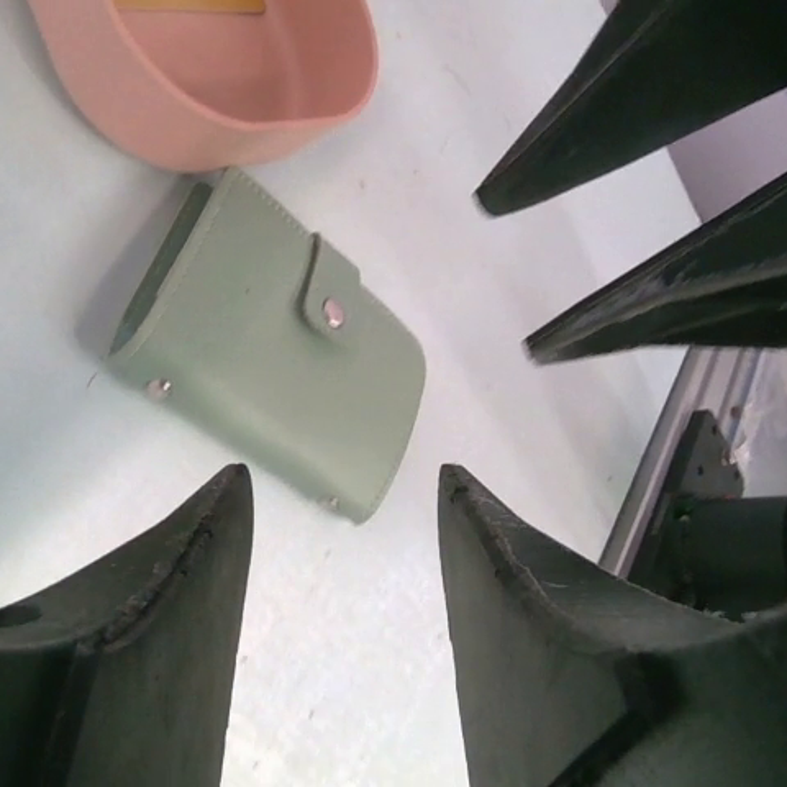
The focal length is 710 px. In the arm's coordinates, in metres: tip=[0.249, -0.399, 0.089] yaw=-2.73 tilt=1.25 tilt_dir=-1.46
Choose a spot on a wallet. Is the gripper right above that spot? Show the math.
Wallet: pixel (263, 345)
Going straight down, the gripper lands at: (163, 508)
Offset right in the image ~ 0.020 m
Offset up in the image ~ 0.050 m
Image right, in the arm's axes = (cos(yaw), sin(yaw)) = (cos(-2.73), sin(-2.73)) = (-0.916, -0.400)
Image up, in the arm's axes = (-sin(yaw), cos(yaw)) = (0.400, -0.916)
Move = offset right * image right + offset up * image up = 0.020 * (-0.916, -0.400) + 0.050 * (0.400, -0.916) = (0.002, -0.054) m
Goal = tip + move = (0.249, -0.399) + (0.002, -0.054) = (0.251, -0.453) m
Distance to move = sqrt(0.002**2 + (-0.054)**2) = 0.054 m
Lined up (within 0.02 m)? 0.054 >= 0.02, so no
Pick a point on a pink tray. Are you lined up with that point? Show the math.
Pink tray: pixel (292, 56)
Going straight down, the gripper lands at: (163, 508)
Offset right in the image ~ 0.032 m
Offset up in the image ~ 0.167 m
Image right, in the arm's axes = (cos(yaw), sin(yaw)) = (cos(-2.73), sin(-2.73)) = (-0.916, -0.400)
Image up, in the arm's axes = (-sin(yaw), cos(yaw)) = (0.400, -0.916)
Move = offset right * image right + offset up * image up = 0.032 * (-0.916, -0.400) + 0.167 * (0.400, -0.916) = (0.037, -0.166) m
Goal = tip + move = (0.249, -0.399) + (0.037, -0.166) = (0.286, -0.565) m
Distance to move = sqrt(0.037**2 + (-0.166)**2) = 0.170 m
Lined up (within 0.02 m)? 0.170 >= 0.02, so no
